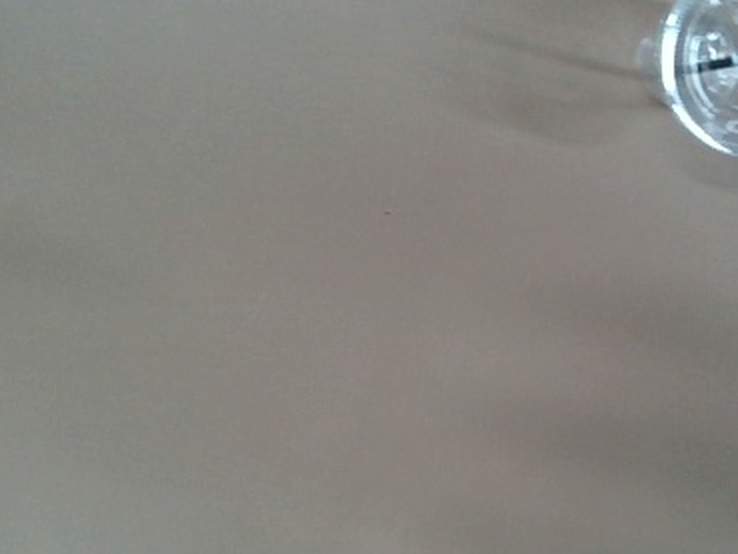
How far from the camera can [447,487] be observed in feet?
1.939

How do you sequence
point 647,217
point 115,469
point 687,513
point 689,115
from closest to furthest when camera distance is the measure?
point 689,115, point 647,217, point 687,513, point 115,469

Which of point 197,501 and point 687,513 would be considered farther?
point 197,501

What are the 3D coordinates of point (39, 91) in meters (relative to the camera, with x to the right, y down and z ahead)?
(-0.217, -0.123, 0.550)

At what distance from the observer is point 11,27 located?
542 millimetres

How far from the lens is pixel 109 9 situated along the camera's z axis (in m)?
0.532

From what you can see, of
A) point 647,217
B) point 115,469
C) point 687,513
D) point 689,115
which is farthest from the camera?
point 115,469

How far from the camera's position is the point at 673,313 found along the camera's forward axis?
1.763 ft

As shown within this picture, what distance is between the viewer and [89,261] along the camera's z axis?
1.888ft

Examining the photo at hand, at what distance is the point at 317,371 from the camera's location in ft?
1.896

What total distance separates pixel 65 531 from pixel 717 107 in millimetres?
569

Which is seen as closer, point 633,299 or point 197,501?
point 633,299

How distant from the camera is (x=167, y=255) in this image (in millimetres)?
568

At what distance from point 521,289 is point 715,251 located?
14.0 cm

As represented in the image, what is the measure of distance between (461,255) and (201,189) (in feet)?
0.605

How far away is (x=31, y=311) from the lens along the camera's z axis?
1.937 ft

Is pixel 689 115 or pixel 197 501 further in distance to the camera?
pixel 197 501

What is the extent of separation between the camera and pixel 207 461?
60.7cm

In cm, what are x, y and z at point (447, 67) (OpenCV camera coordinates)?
(5.2, -13.8, 51.4)

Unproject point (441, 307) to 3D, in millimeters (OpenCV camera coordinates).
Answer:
(53, 22, 555)

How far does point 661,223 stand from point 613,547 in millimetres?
263

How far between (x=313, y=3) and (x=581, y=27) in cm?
17.4

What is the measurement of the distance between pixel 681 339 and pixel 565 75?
0.677 feet
